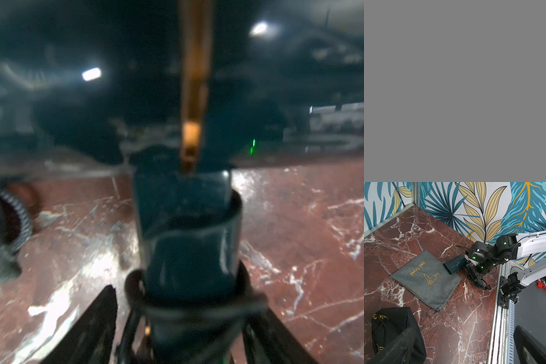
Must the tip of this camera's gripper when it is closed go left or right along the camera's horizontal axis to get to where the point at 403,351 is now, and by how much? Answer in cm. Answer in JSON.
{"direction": "left", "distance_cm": 4.8}

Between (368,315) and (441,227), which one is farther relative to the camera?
(441,227)

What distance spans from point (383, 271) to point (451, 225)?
54.5 centimetres

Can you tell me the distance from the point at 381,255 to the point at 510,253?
1.761 ft

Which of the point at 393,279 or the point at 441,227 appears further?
the point at 441,227

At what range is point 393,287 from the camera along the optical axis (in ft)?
1.451

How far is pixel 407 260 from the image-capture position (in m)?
0.516

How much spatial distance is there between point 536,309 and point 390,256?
88.5cm

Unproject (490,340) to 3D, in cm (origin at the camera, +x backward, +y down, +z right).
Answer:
(-45.8, 29.0, 16.7)

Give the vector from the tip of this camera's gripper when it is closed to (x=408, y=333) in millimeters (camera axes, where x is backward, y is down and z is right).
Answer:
(5, -3, -47)

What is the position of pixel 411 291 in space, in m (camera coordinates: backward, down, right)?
(-0.454, 0.075, -0.184)

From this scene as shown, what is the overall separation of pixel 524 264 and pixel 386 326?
91.5 centimetres

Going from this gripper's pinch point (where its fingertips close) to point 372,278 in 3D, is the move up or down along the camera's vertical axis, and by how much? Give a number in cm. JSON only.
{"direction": "up", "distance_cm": 3.0}

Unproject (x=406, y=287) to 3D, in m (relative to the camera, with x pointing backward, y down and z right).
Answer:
(-0.448, 0.058, -0.199)

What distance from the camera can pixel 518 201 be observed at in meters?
0.521

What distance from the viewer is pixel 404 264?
50.4 centimetres

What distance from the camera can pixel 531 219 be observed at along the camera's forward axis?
0.554 meters

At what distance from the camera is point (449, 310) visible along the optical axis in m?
0.466

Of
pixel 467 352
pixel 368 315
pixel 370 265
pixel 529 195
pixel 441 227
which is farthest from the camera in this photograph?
pixel 441 227

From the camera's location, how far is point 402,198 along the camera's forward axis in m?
0.653

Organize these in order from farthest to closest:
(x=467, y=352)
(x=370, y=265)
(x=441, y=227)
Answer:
(x=441, y=227) → (x=370, y=265) → (x=467, y=352)

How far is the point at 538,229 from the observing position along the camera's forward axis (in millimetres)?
575

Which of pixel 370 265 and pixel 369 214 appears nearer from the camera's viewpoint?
pixel 370 265

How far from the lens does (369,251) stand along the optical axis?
479 millimetres

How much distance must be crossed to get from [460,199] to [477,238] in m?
0.268

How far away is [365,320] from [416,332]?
19.4 cm

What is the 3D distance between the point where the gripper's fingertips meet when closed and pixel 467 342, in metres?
0.401
